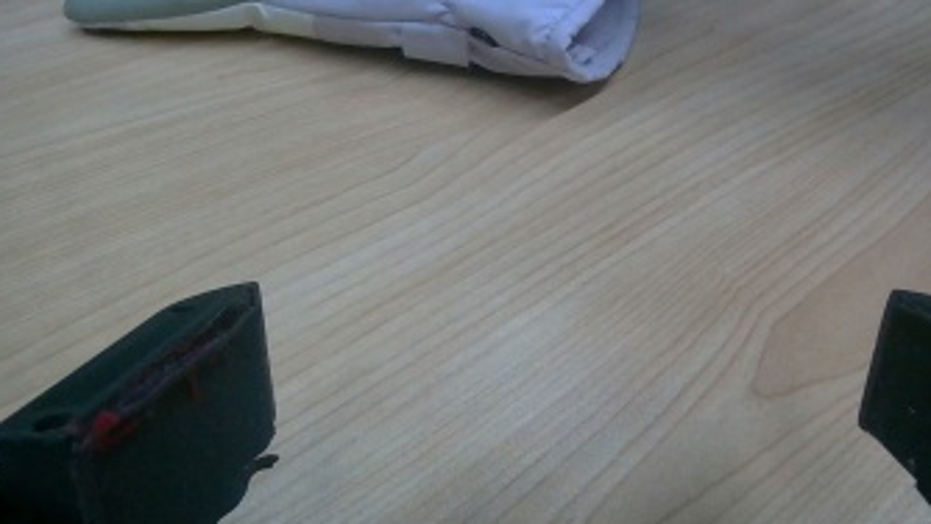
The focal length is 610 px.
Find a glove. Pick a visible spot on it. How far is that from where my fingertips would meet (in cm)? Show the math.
Where the fingertips would meet: at (561, 327), depth: about 11.4 cm
Glove: at (528, 15), depth: about 21.1 cm
Ahead = object depth - fingertip depth = 21.1 - 11.4 = 9.7 cm
Right of the fingertips: about -0.3 cm
Down from the fingertips: about -10.3 cm
Distance = sqrt(ahead^2 + right^2 + down^2) = sqrt(9.7^2 + (-0.3)^2 + (-10.3)^2) = 14.2 cm
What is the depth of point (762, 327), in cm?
15.6
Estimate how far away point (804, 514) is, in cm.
12.3
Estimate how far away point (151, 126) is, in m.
0.219
